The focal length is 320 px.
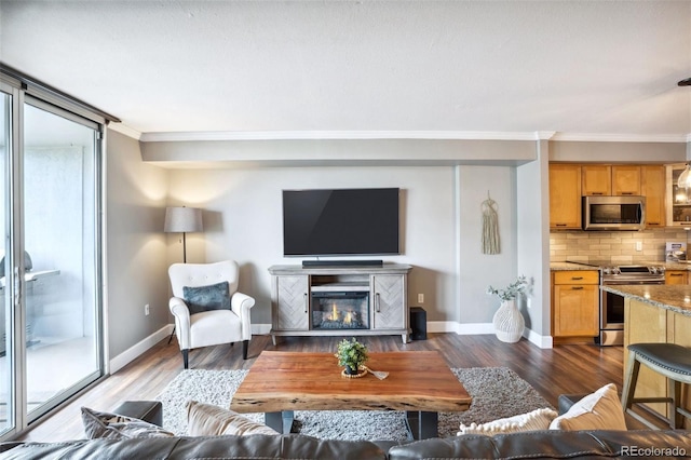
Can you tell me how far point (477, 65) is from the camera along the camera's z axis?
6.98 feet

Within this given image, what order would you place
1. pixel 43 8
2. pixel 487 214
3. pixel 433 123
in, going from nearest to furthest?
pixel 43 8 → pixel 433 123 → pixel 487 214

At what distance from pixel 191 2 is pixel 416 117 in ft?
6.96

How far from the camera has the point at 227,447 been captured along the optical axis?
0.71 metres

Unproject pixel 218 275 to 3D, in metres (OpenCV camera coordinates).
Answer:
(-1.47, 0.53, 3.73)

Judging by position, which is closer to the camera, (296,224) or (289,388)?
(289,388)

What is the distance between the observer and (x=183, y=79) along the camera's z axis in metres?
2.31

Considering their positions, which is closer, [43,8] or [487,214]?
[43,8]

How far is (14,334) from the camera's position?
7.14ft

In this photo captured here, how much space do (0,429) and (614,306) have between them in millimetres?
5619

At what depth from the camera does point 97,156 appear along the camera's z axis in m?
3.03

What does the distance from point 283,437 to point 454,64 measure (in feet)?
7.36

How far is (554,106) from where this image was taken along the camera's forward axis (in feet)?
9.36

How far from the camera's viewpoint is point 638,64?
6.98 feet

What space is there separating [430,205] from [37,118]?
388cm

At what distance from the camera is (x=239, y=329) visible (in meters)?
3.24

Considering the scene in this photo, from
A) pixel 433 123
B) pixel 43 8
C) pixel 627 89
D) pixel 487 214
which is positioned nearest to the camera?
pixel 43 8

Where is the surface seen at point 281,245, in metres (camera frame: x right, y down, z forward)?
(-0.83, 0.20, 4.16)

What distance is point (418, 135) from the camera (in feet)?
11.8

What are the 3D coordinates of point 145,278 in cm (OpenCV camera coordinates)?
(-225, 54, 363)

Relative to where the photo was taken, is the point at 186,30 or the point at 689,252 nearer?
the point at 186,30

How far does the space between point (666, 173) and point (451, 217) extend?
8.80ft

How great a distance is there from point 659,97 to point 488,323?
9.11 ft
